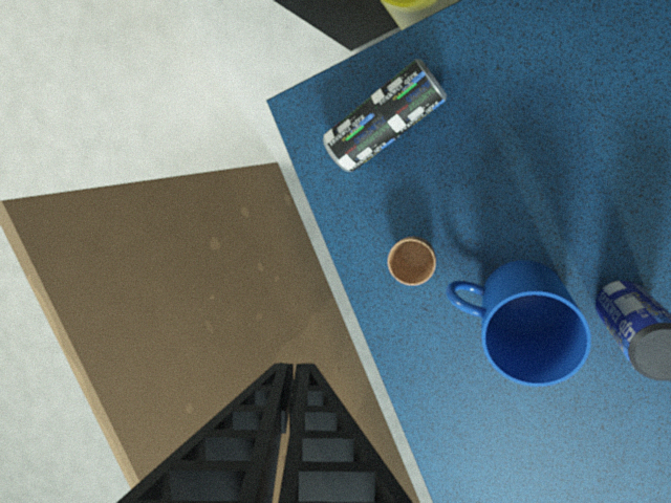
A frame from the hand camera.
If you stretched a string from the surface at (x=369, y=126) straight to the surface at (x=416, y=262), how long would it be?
6.8 inches.
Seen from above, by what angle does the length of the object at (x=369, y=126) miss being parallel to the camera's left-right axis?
38°.
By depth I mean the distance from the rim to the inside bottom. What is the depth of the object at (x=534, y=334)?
4.6 inches.
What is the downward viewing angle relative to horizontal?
69°.
